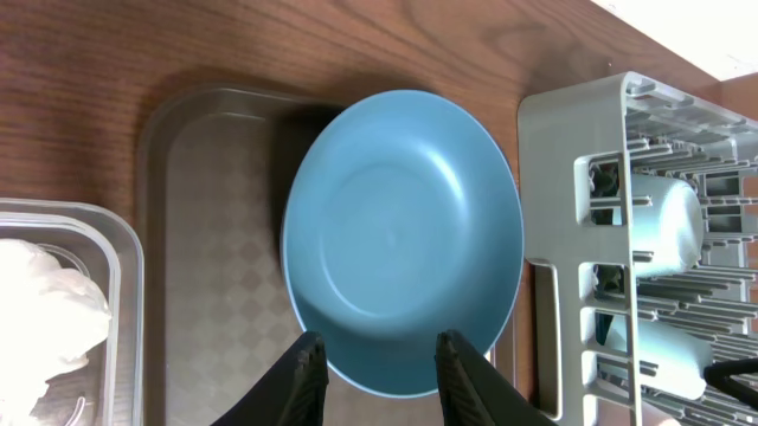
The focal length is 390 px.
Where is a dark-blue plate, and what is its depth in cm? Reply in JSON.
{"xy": [403, 237], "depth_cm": 30.3}
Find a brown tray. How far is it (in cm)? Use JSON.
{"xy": [213, 237], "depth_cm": 22.7}
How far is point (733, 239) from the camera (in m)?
0.609
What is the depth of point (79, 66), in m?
0.196
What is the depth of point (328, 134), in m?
0.223
